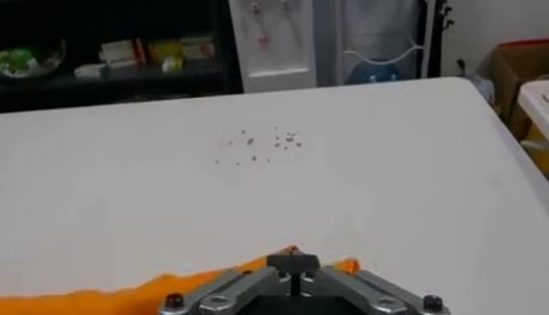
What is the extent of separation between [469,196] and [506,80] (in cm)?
151.5

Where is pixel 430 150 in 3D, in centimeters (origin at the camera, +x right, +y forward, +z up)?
(19.2, 48.2, 0.8)

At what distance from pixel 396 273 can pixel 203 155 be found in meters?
0.300

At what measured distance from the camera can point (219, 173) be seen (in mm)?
498

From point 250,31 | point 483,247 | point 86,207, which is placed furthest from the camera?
point 250,31

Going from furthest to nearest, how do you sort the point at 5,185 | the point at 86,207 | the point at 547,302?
the point at 5,185, the point at 86,207, the point at 547,302

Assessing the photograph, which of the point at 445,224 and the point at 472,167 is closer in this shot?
the point at 445,224

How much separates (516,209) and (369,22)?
1582mm

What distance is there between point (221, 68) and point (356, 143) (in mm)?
1267

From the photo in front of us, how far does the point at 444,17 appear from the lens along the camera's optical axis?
1644 millimetres

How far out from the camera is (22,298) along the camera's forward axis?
0.361 metres

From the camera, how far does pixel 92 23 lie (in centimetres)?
185.5

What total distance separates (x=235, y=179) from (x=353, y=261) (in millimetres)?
190

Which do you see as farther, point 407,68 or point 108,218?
point 407,68

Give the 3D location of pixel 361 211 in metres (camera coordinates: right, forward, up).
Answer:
(0.091, 0.412, -0.057)

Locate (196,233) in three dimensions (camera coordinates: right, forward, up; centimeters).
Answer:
(-8.4, 41.6, -8.1)

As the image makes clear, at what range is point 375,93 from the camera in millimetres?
617

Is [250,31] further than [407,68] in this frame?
No

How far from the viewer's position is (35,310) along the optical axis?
34.8 centimetres

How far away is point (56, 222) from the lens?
45.9 centimetres

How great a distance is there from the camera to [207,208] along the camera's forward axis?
0.447m

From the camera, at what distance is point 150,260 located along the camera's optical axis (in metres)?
0.392

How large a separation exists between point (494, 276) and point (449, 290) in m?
0.043
